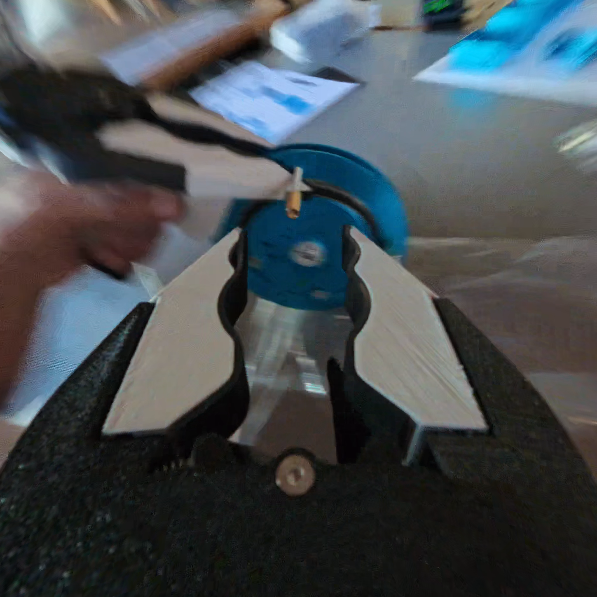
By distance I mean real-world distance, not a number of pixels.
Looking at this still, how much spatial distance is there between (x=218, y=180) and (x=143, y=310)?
0.09 m

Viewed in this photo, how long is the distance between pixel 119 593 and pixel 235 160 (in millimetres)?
154

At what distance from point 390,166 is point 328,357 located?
0.702 feet

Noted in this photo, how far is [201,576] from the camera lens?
0.05 meters

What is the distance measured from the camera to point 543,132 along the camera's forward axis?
0.954ft

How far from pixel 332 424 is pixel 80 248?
18.5cm

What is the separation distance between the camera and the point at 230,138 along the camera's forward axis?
172mm

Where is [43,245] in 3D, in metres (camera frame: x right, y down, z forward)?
(-0.143, -0.031, 0.183)

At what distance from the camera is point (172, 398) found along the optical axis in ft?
0.23

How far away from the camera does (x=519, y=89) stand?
0.34 metres

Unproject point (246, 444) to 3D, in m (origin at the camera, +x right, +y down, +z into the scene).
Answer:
(-0.031, 0.086, 0.211)

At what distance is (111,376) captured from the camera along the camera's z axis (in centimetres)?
7.4

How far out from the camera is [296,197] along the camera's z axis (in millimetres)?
152

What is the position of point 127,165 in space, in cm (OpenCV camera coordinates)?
(-7.6, -5.9, 14.0)

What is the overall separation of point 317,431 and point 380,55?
57.4 cm

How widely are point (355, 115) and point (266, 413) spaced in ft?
1.24

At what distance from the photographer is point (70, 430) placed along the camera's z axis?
0.07 metres

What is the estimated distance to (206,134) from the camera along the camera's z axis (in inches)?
6.83
